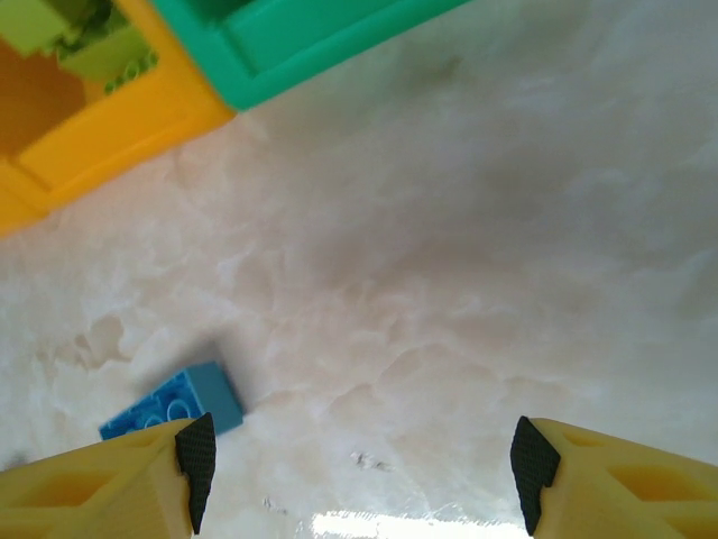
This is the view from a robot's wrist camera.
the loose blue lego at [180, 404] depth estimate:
19 centimeters
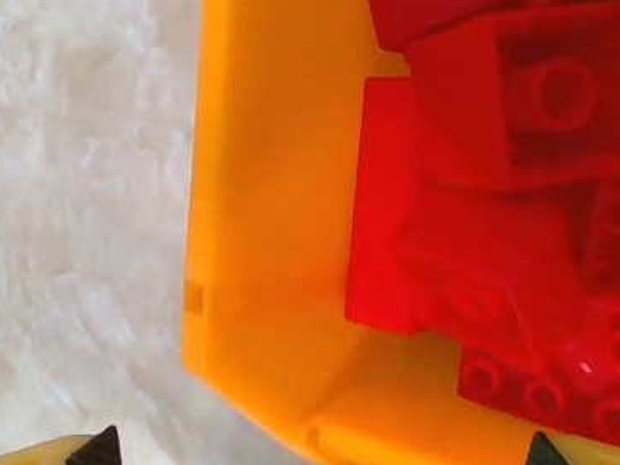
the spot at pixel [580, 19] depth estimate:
12 centimeters
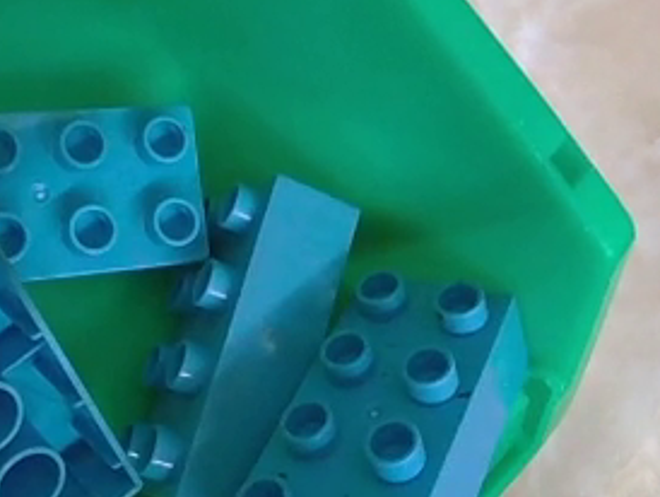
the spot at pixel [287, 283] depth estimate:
18 centimeters
